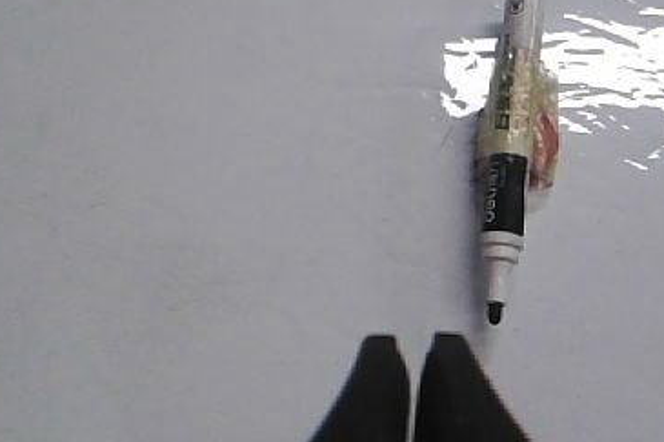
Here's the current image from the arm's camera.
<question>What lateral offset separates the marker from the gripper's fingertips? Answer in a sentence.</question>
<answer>Lining my fingers up with the marker takes a sideways move of 0.039m to the right.</answer>
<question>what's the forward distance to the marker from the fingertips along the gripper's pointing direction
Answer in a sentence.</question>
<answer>Moving straight along its axis, the tool tip reaches the level of the marker after 0.202m.</answer>
